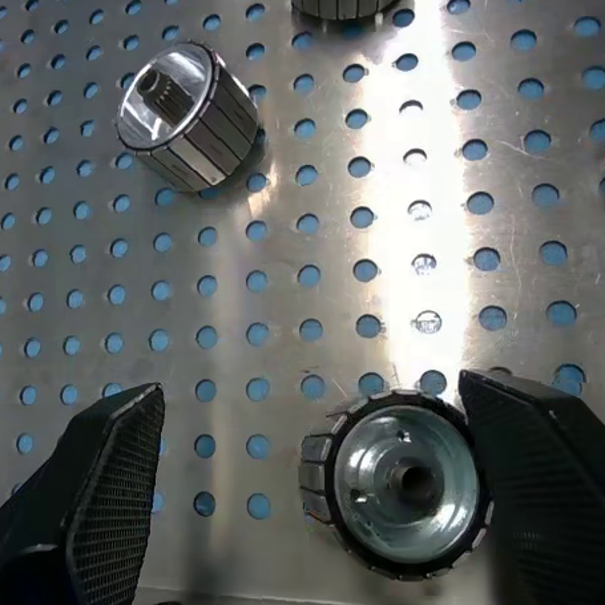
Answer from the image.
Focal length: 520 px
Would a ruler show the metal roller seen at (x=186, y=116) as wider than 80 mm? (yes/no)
no

